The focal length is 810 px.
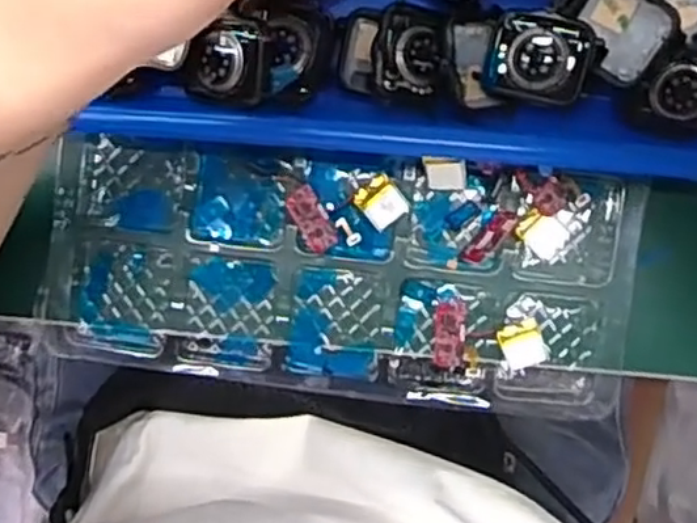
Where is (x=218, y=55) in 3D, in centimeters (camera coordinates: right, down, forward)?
(-5.3, -8.3, 33.1)

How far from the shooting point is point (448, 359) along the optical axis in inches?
14.83

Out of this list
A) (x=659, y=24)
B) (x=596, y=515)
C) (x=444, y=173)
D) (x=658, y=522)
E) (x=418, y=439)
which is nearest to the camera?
(x=659, y=24)

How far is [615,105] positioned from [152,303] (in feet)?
0.737

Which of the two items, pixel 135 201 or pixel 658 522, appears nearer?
pixel 135 201

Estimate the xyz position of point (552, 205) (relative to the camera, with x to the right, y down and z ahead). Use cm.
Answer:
(9.1, -2.5, 36.6)

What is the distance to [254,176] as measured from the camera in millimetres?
372

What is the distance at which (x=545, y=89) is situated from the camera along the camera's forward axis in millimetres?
338

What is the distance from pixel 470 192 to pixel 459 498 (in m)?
0.136

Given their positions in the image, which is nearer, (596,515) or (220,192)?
(220,192)

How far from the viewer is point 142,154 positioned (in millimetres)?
379

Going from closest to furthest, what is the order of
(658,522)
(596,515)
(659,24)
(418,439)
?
(659,24) < (418,439) < (596,515) < (658,522)

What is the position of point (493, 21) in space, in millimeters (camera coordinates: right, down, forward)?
(61, -101, 346)

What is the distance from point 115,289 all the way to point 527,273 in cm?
19.0

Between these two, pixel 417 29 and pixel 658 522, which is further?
pixel 658 522

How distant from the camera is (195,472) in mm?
477

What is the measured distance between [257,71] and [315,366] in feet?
0.447

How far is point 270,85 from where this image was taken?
335mm

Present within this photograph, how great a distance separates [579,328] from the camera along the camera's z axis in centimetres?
37.7

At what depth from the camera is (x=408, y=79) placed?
338mm

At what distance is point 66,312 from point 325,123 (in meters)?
0.147

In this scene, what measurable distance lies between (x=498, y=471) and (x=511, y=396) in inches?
5.52

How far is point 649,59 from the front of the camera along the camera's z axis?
33.5cm
